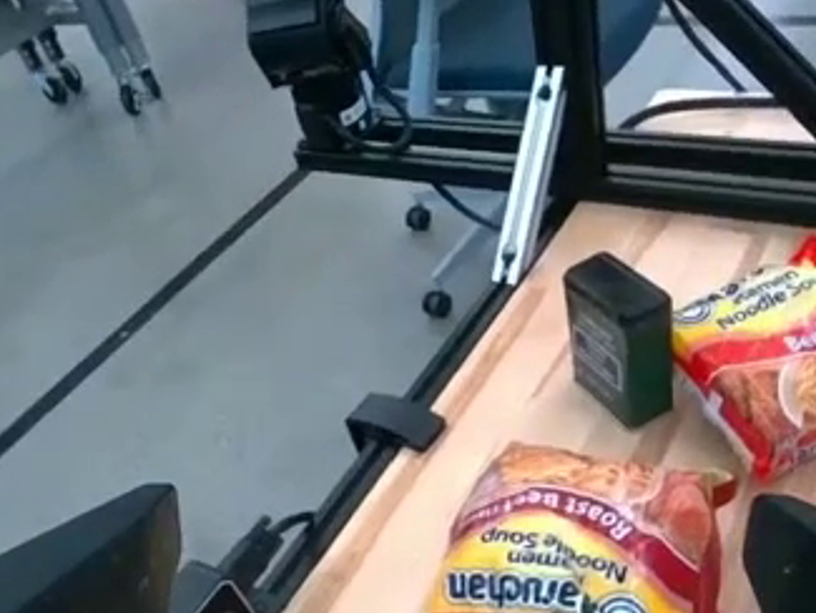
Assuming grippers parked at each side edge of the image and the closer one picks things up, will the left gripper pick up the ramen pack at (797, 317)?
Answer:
No.
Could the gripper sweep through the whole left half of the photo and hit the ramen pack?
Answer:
No.
